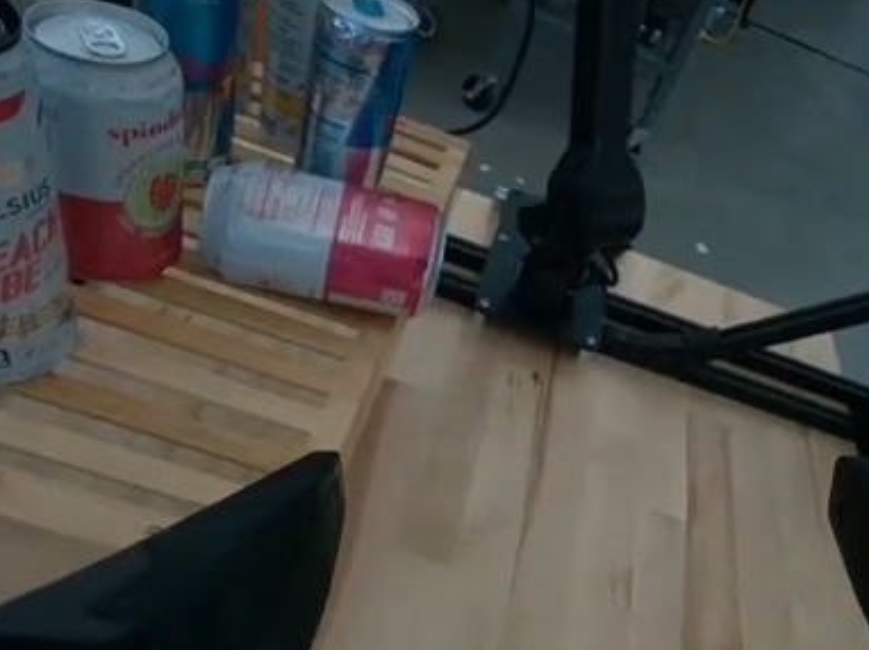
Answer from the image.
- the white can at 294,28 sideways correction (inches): left by 6.2
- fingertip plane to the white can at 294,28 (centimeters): 37.8
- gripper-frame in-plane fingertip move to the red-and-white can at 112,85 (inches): left by 7.5, up by 2.5
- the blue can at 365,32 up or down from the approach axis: up
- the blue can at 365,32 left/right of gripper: left
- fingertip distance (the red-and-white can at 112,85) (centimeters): 30.8
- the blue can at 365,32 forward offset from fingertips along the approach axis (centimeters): 31.4
